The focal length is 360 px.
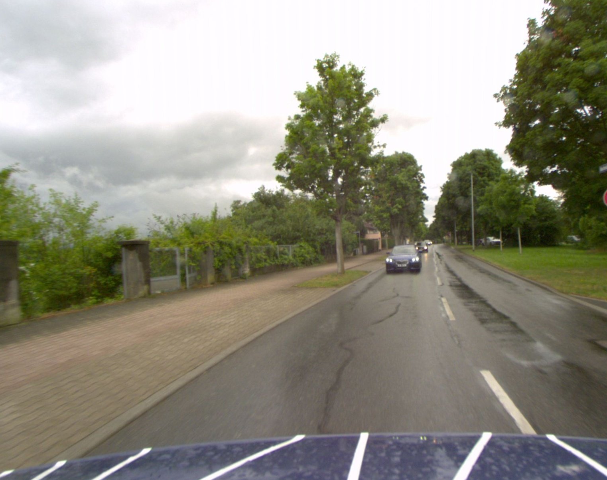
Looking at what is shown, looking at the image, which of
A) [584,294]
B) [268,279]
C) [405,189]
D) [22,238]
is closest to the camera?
[584,294]

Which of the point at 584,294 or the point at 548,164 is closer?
the point at 584,294

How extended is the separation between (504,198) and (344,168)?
52.3ft

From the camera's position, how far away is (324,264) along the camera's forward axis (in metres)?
27.0

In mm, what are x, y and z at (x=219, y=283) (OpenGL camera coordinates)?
(-3105, -1733, -15081)

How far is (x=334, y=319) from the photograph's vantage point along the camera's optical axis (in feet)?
26.7

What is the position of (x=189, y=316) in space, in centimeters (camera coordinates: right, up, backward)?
(-250, -176, -892)

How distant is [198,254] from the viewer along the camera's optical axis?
1380 cm

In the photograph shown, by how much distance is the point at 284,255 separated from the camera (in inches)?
885

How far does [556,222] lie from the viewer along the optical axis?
40795mm

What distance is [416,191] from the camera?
41.6 meters

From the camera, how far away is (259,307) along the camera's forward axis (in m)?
10.0

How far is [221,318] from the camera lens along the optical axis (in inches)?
334

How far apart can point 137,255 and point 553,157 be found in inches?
506

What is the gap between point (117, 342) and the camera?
6.77 m

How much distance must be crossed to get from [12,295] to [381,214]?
31.2 m

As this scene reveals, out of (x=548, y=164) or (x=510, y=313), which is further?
(x=548, y=164)

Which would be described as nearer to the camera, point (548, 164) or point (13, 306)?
point (13, 306)

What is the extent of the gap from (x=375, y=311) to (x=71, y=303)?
11.8 metres

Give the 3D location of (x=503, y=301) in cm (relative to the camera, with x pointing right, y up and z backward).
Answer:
(561, -171, -925)

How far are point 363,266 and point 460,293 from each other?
583 inches

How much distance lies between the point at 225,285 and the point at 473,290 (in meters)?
9.36

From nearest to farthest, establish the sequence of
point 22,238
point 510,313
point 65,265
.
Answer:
1. point 510,313
2. point 22,238
3. point 65,265
